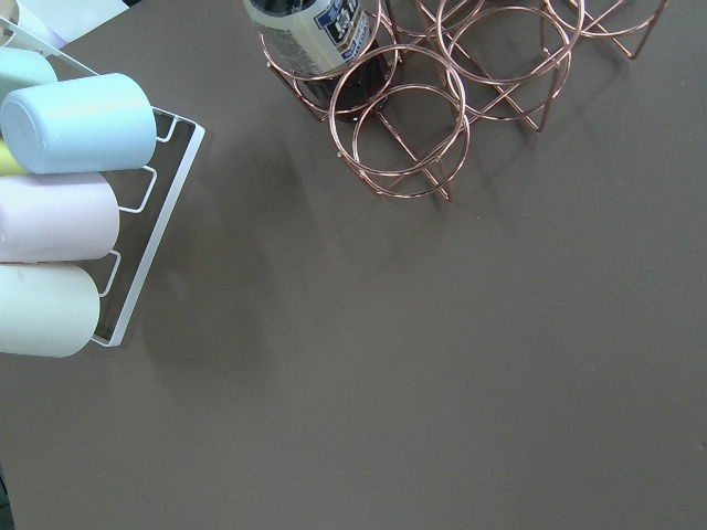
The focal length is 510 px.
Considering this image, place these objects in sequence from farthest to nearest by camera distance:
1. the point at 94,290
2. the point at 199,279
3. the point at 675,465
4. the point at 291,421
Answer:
the point at 199,279 → the point at 291,421 → the point at 94,290 → the point at 675,465

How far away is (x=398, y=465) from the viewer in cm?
41.7

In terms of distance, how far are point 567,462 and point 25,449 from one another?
506 mm

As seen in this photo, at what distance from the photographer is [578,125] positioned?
40.8cm

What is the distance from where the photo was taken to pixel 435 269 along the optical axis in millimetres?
426

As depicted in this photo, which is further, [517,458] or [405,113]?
[405,113]

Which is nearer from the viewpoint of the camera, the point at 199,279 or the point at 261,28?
the point at 261,28

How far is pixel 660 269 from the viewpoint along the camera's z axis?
1.254 feet

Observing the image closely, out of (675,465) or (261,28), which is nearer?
(261,28)

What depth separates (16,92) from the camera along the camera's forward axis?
34.4cm

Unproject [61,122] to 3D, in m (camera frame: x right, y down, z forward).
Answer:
(-0.199, -0.100, 0.349)

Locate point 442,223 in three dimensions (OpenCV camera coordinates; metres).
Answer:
(0.074, -0.037, 0.429)

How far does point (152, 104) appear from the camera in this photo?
0.515 metres

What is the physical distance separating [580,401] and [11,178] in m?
0.443

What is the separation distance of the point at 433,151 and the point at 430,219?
0.188ft

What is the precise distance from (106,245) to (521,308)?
332mm

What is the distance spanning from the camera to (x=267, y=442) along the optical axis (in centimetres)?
44.8

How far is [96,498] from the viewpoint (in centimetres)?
48.5

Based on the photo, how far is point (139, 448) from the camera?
0.479m

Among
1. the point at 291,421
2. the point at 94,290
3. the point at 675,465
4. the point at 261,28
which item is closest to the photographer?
the point at 261,28

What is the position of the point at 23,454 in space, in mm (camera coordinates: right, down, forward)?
(-331, 187, 512)

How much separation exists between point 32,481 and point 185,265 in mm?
267

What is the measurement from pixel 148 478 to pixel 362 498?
0.204 meters
